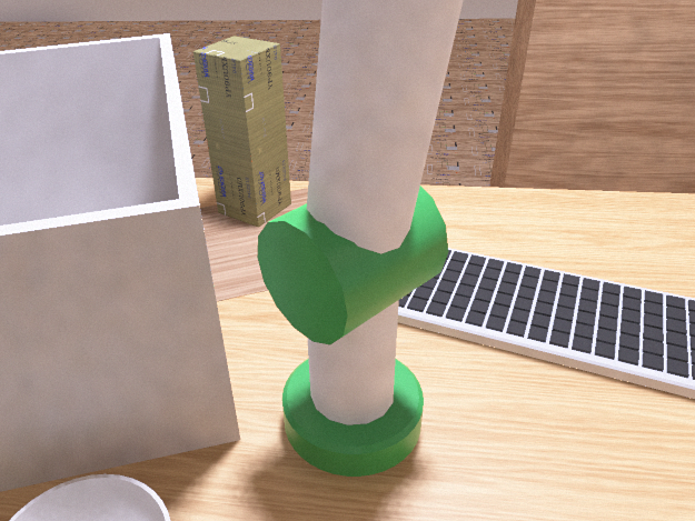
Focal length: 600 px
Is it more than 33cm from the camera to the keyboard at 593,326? Yes
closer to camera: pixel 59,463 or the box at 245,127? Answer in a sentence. Of pixel 59,463 and the box at 245,127, nearest the camera position is pixel 59,463.
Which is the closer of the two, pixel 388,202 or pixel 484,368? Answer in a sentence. In the comparison between pixel 388,202 and pixel 484,368, the closer to the camera is pixel 388,202.
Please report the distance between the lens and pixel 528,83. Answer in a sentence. In this image, the depth of pixel 528,83 is roughly 134.2cm.
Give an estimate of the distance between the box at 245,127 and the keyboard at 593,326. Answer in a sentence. The direct distance between the box at 245,127 and the keyboard at 593,326 works out to 41.4cm.
